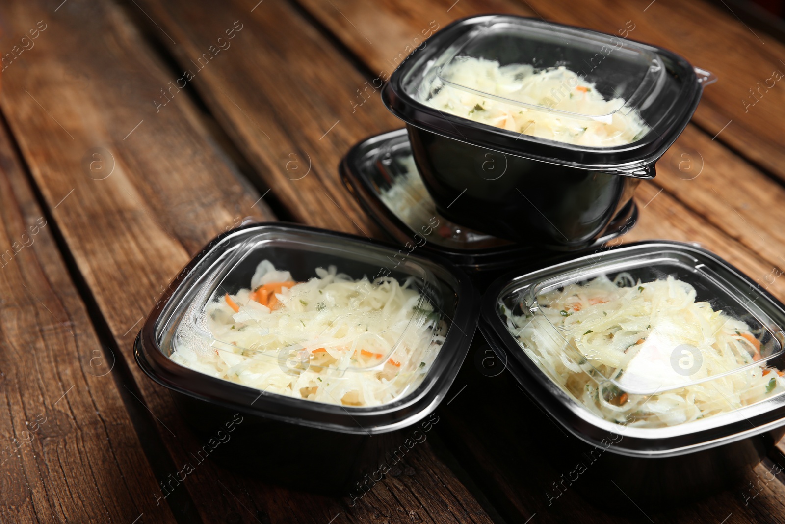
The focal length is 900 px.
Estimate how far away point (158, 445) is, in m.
0.382
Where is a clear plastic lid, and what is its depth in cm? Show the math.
Position in the image: (549, 93)
Opposite edges: (391, 76), (694, 107)
Size in pixels = √((694 − 391)² + (107 − 76)²) = 305 px
Actual size ≈ 13.6 cm
Depth = focal length × actual size / size in pixels = 900 × 13.6 / 305 = 40.1 cm
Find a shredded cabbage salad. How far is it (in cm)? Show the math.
Position in the image: (320, 338)
Opposite edges: (178, 338), (442, 338)
Size in pixels = 442 − 178 = 264 px
Actual size ≈ 10.5 cm
Depth = focal length × actual size / size in pixels = 900 × 10.5 / 264 = 35.8 cm
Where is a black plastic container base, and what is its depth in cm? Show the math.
Position in the image: (287, 419)
Opposite edges: (137, 362), (461, 360)
Size in pixels = √((461 − 137)² + (362 − 360)²) = 324 px
Actual size ≈ 12.5 cm
Depth = focal length × actual size / size in pixels = 900 × 12.5 / 324 = 34.7 cm
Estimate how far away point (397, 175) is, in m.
0.458
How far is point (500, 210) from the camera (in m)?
0.392
